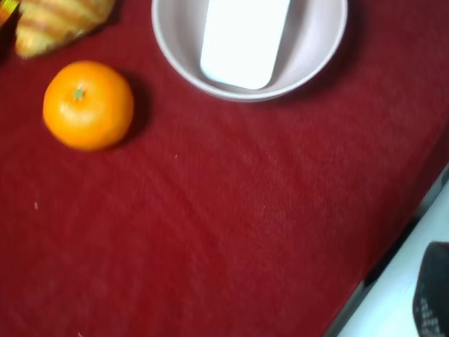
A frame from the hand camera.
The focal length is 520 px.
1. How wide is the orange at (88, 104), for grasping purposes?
approx. 7.4 cm
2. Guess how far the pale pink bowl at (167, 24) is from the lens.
approx. 42.9 cm
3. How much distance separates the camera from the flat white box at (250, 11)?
approx. 41.8 cm
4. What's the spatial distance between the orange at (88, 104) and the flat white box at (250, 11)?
approx. 15.1 cm
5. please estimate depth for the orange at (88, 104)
approx. 41.8 cm
